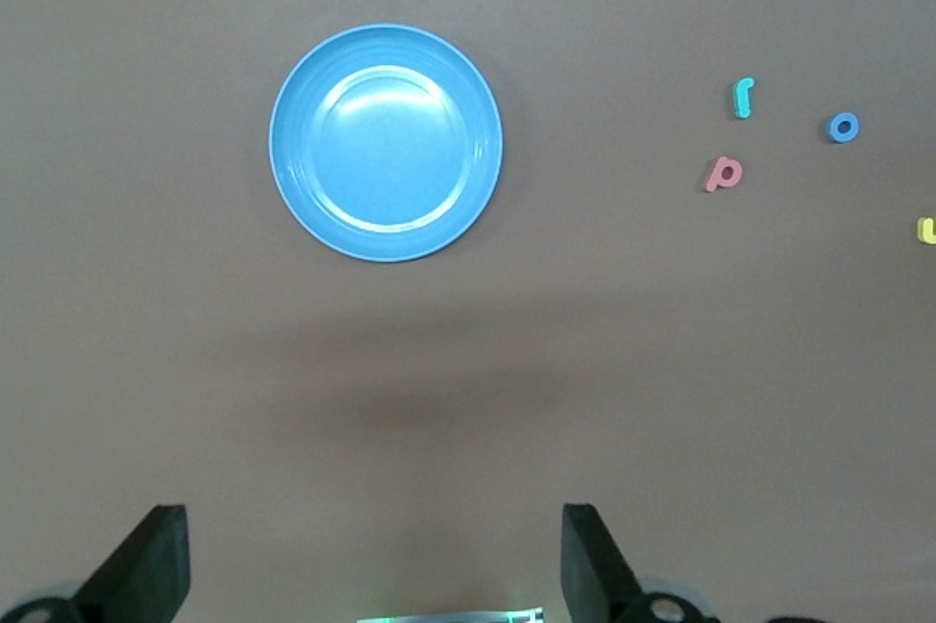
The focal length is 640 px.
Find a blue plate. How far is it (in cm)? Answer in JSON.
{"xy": [385, 123], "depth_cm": 55.2}
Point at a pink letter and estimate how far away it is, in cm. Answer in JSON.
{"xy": [727, 172], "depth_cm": 56.0}
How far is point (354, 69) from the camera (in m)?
0.54
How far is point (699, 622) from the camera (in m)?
0.10
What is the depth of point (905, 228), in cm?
56.8
